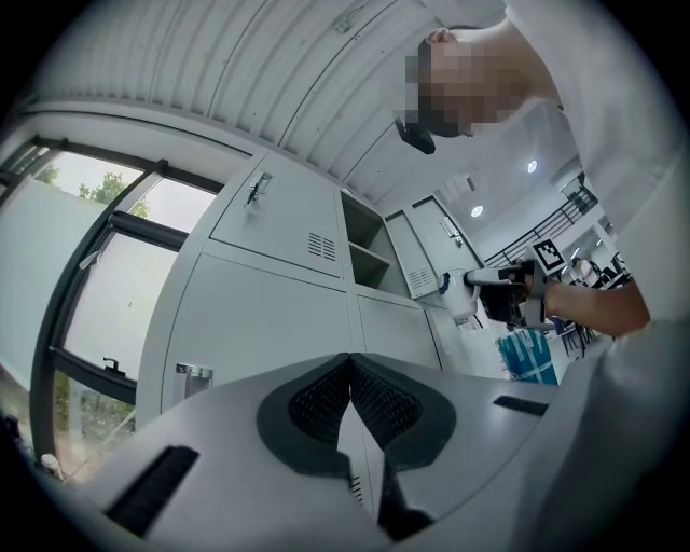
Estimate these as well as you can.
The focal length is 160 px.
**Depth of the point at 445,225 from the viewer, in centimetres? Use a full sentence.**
From the viewpoint of this photo, the point at 445,225 is 55.0 centimetres away.

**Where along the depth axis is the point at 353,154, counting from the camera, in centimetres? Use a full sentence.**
The camera is separated from the point at 353,154 by 137.7 centimetres.

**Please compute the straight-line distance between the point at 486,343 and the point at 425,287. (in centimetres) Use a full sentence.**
The direct distance between the point at 486,343 and the point at 425,287 works out to 55.3 centimetres.

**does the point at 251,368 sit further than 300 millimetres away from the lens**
No

